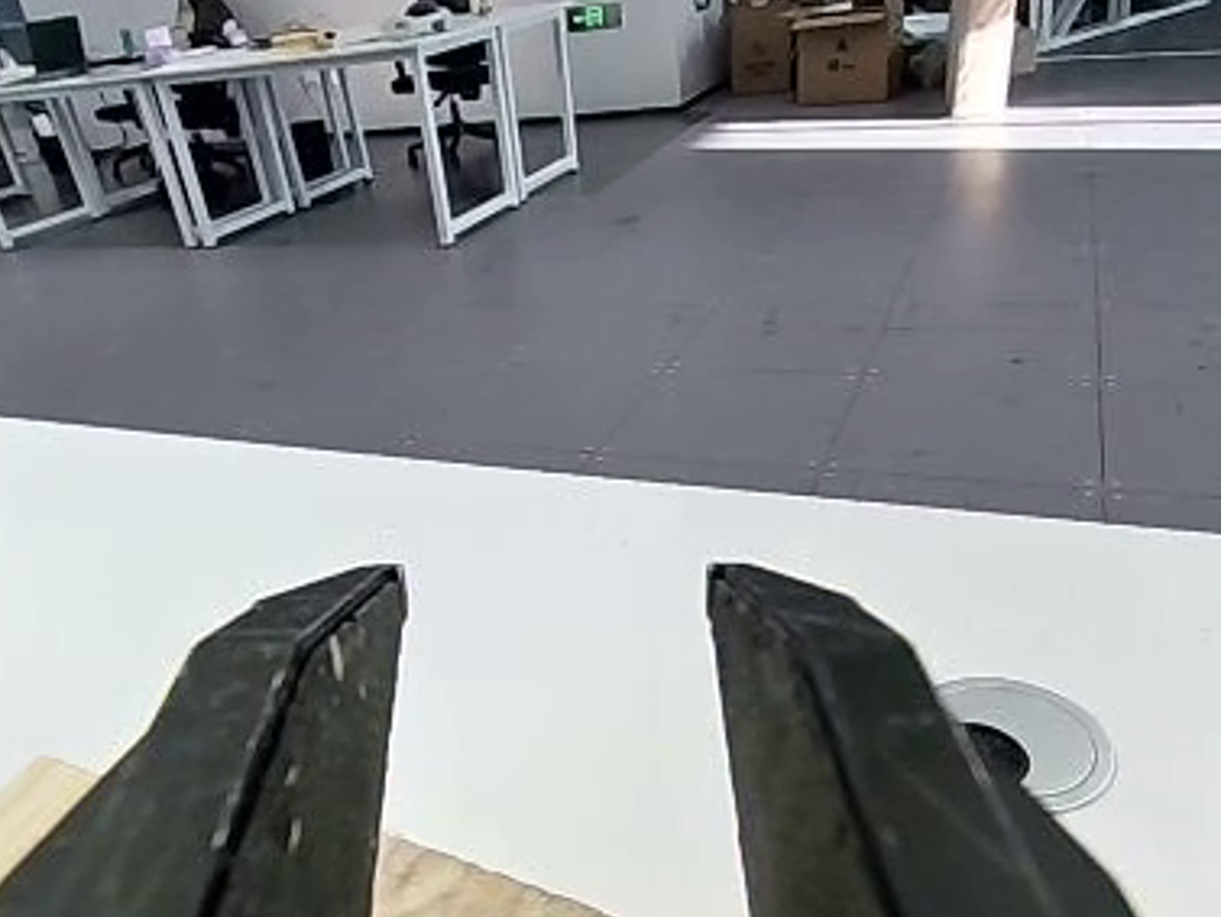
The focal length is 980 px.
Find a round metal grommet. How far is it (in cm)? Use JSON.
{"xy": [1034, 730], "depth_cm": 29.7}
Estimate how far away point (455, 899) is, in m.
0.24
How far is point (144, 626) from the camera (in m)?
0.42
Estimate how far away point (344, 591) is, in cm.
8.4
